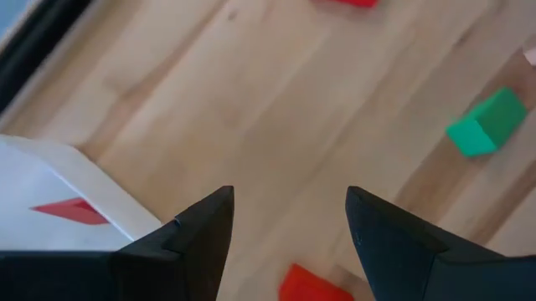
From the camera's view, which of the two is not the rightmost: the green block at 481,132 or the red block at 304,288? the red block
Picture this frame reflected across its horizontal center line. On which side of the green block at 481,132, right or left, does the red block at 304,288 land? left
